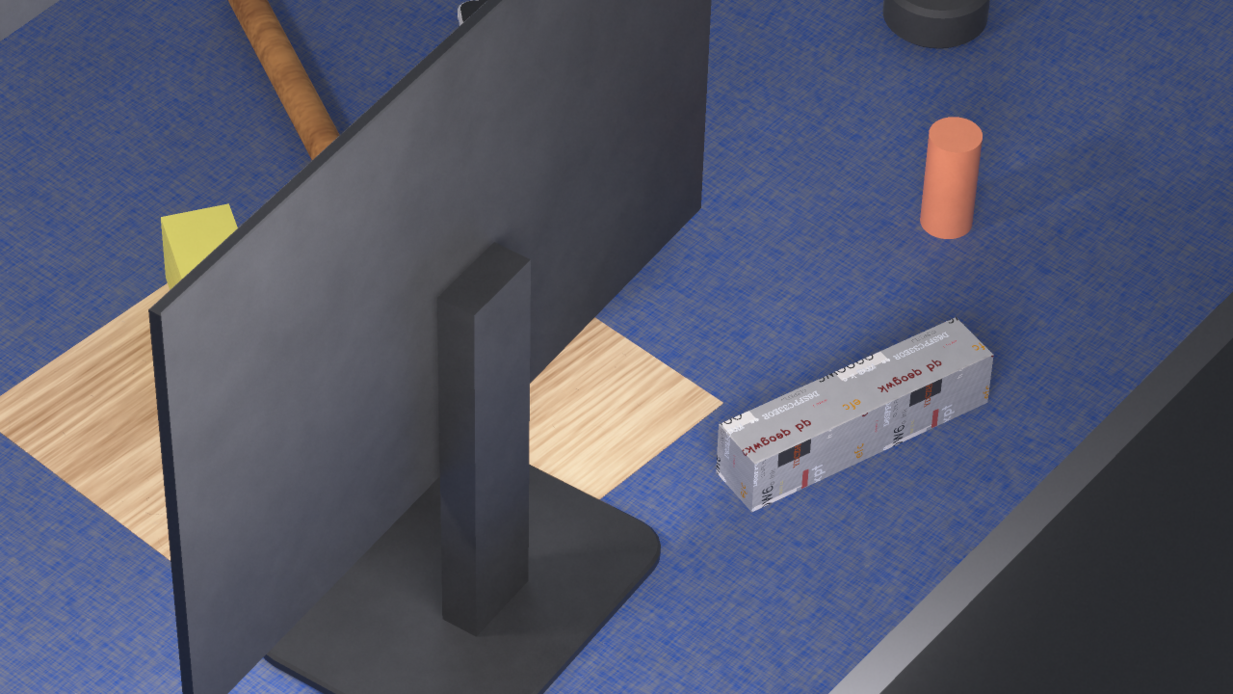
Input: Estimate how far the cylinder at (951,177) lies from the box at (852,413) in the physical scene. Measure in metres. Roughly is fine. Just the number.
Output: 0.2
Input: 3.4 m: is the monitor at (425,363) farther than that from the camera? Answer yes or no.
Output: No.
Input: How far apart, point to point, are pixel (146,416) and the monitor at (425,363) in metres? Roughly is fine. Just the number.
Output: 0.4
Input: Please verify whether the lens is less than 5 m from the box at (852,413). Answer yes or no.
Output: Yes.
